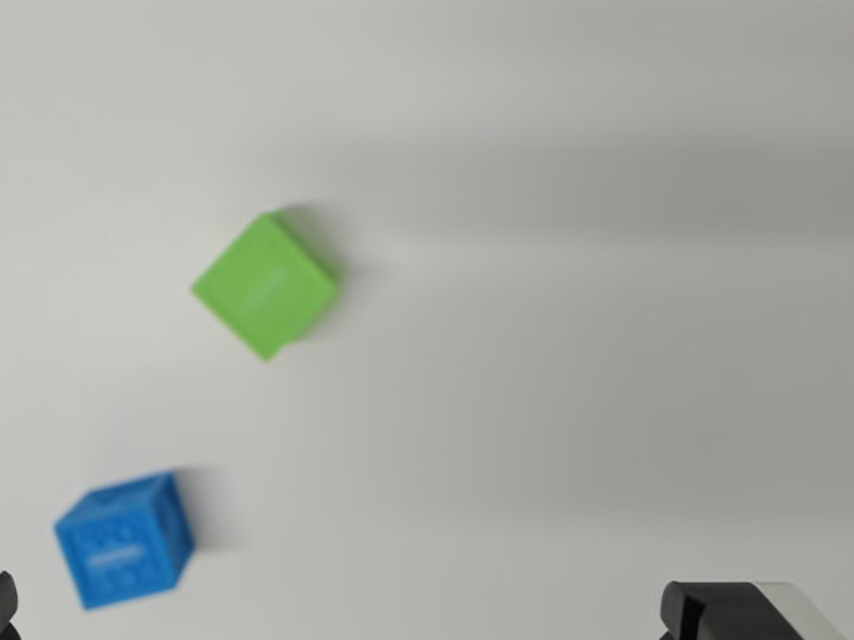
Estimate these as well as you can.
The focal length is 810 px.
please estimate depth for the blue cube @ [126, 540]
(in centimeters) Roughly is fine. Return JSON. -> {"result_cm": 44}
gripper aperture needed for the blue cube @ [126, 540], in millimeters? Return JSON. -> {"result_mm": 74}
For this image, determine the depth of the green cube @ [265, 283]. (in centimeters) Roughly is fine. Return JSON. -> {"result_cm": 41}
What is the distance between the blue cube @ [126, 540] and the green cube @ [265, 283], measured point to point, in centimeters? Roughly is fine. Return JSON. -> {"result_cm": 16}
